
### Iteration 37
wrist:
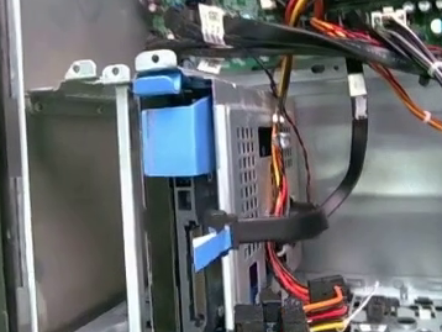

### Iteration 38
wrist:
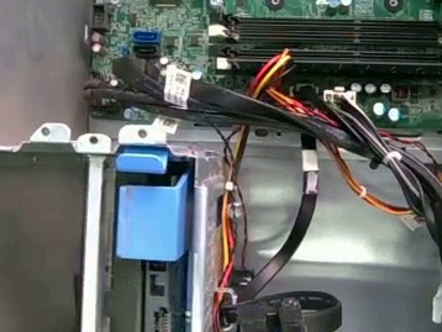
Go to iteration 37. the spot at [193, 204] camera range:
190 mm
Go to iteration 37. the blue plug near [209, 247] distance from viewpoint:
139 mm
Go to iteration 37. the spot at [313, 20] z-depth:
264 mm
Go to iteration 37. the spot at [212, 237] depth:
141 mm
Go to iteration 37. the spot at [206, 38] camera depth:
257 mm
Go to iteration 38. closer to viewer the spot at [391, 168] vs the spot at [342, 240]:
the spot at [391, 168]
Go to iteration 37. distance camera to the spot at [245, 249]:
214 mm
